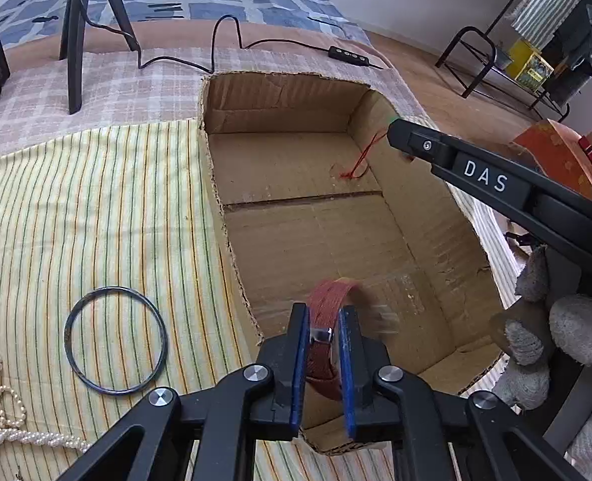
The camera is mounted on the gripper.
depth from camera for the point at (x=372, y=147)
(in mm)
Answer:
Estimated at 283 millimeters.
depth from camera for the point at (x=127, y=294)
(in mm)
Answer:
Estimated at 175 millimeters.
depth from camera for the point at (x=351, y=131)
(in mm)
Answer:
Estimated at 300 millimeters.
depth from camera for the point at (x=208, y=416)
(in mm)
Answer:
Estimated at 61 millimeters.
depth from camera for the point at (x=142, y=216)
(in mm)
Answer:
Estimated at 202 millimeters.
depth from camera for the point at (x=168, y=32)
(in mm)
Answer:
Estimated at 333 millimeters.
